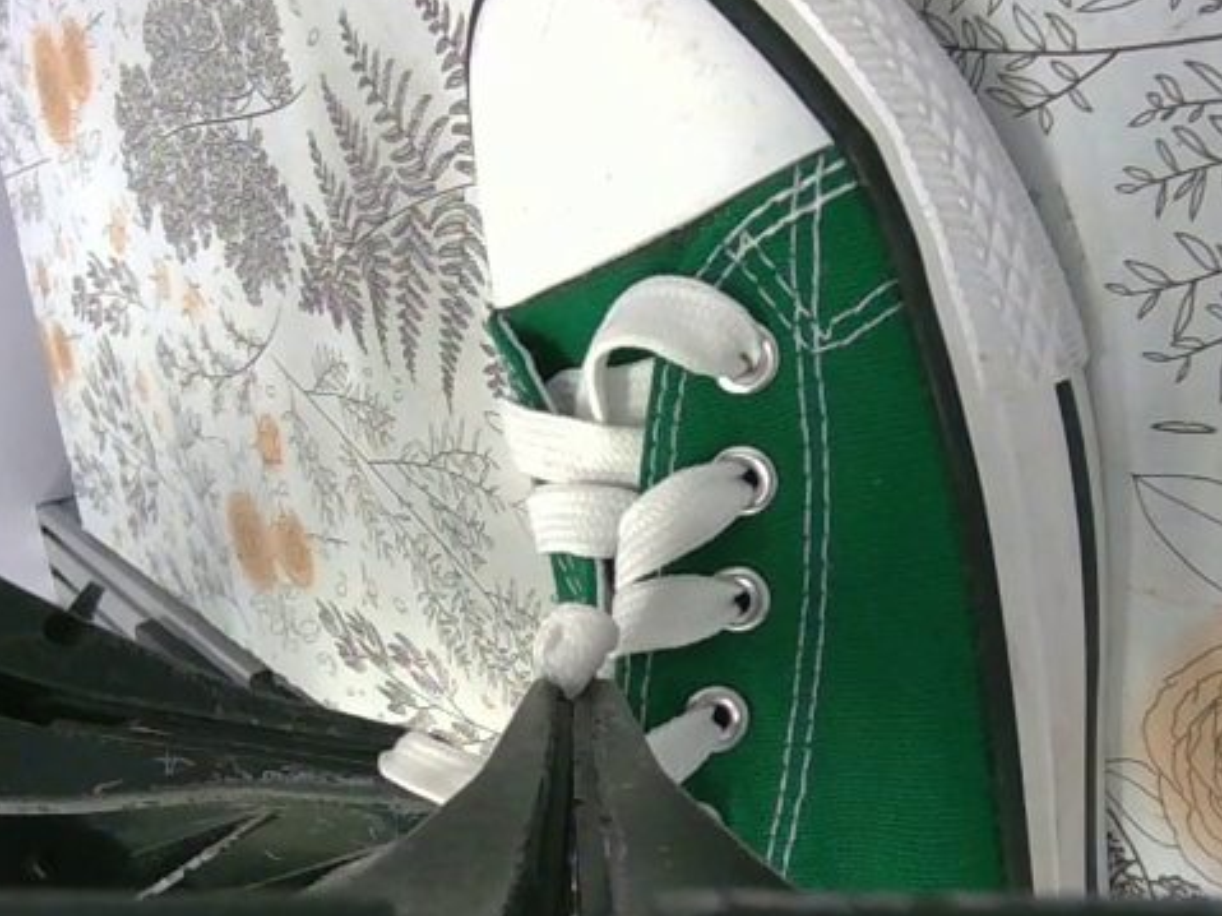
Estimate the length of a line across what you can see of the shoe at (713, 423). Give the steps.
True size ≈ 8.3 cm
Endpoints: (509, 439), (1084, 395)
Size in the image = sqrt((1084 - 509)^2 + (439 - 395)^2) = 577 px
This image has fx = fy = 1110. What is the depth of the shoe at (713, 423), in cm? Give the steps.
Distance from the camera = focal length * true size / size in the image = 1110 * 8.3 / 577 = 16.0 cm
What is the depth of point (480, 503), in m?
0.285
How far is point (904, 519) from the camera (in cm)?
14.7
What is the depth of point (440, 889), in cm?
7.9
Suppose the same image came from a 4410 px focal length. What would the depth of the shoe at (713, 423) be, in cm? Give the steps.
Distance from the camera = focal length * true size / size in the image = 4410 * 8.3 / 577 = 63.4 cm
